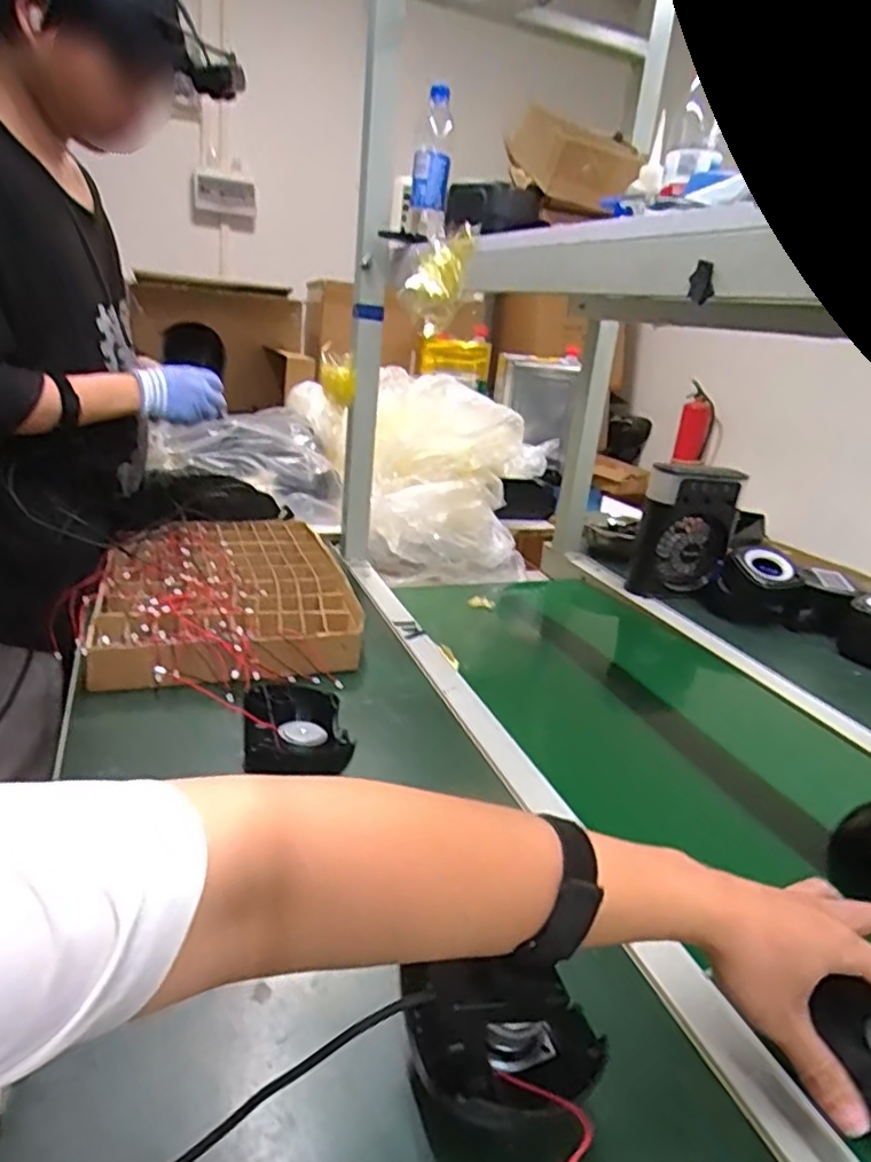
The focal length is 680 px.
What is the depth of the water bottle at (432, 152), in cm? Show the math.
Edges: (440, 83), (424, 236)
True size ≈ 22.9 cm
Size in the image = √((440 − 424)² + (236 − 83)²) = 154 px
Depth = focal length × true size ÷ size in the image = 680 × 22.9 ÷ 154 = 101.1 cm
